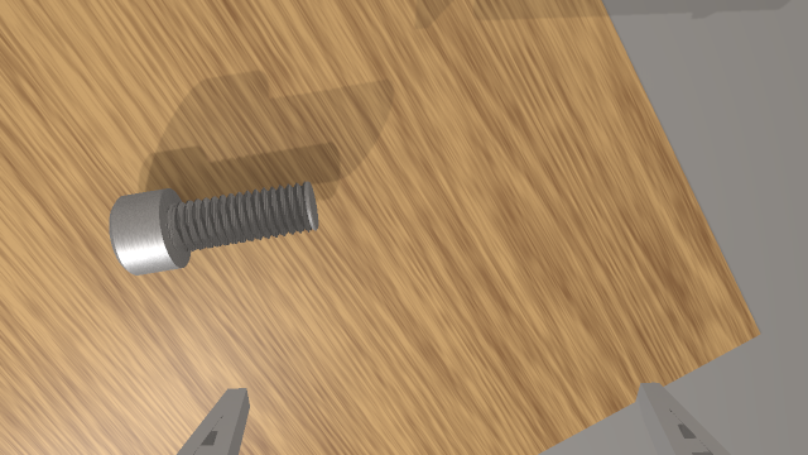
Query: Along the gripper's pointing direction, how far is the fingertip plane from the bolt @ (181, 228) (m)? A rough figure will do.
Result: About 0.09 metres along the axis.
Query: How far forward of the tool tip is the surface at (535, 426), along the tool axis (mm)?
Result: About 94 millimetres, forward only.
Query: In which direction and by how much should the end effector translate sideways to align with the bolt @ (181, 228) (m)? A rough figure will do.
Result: About 0.09 metres left, I think.
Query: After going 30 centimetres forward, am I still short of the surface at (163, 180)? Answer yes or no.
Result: no
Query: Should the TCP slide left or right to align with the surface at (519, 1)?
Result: Easy: right.
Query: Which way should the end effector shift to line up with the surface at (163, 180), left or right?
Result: Left, no doubt.
